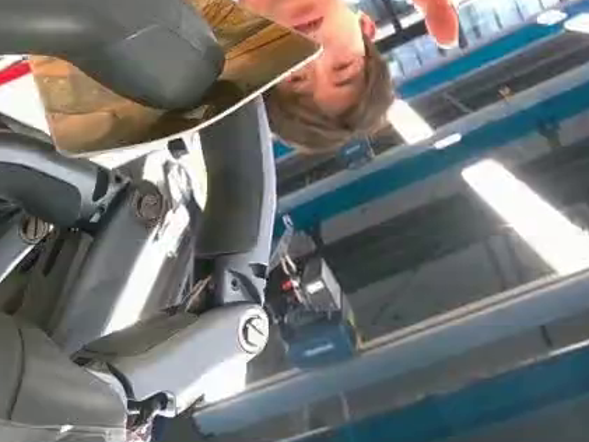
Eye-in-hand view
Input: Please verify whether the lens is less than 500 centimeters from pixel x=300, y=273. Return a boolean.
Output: True
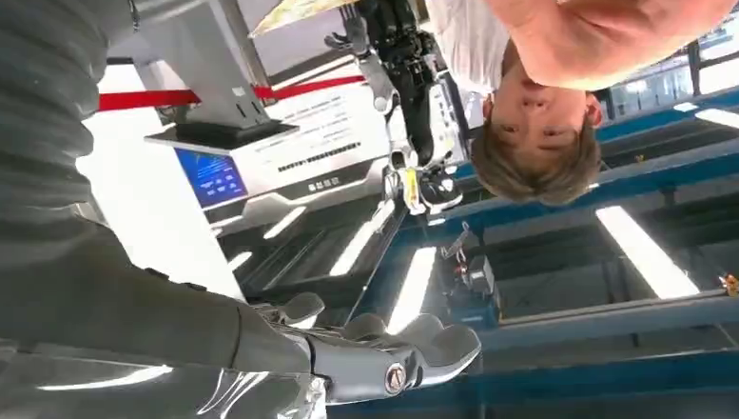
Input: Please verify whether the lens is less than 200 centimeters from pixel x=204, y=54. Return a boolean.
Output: True
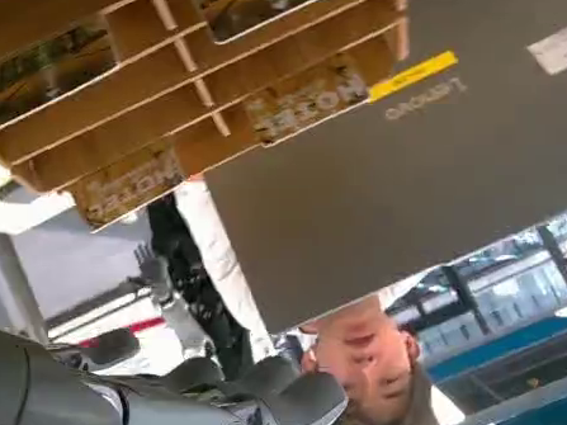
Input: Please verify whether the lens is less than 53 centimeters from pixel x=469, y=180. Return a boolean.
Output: True
